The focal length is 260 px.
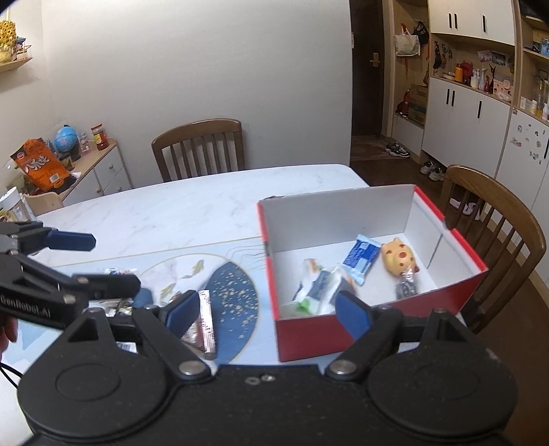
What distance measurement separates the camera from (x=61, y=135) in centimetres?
93.4

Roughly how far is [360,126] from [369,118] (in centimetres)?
15.7

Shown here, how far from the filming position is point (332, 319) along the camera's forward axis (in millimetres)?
233

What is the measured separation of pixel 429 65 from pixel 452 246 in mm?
2510

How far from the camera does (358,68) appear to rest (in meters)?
2.38

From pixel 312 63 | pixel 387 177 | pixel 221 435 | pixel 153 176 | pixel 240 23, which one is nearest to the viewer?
pixel 221 435

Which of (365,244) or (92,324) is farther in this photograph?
(365,244)

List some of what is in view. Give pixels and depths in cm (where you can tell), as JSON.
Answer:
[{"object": "yellow toy", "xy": [398, 257], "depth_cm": 34.7}, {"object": "blue packet", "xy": [362, 257], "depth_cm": 40.1}, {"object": "chair", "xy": [498, 219]}, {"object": "box", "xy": [320, 336], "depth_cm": 25.5}]

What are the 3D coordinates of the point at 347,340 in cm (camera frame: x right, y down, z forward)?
(9.2, 12.4, 27.2)

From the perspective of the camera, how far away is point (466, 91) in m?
1.35

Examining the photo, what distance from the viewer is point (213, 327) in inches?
13.61

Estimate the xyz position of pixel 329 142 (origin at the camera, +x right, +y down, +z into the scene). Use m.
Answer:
(0.339, -0.517, 1.337)

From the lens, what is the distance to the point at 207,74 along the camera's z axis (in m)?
1.03

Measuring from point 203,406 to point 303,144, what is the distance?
1.40 metres

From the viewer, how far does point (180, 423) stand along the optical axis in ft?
0.12

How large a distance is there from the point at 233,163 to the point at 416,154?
7.041 feet

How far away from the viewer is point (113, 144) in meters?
1.12

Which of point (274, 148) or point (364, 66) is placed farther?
point (364, 66)
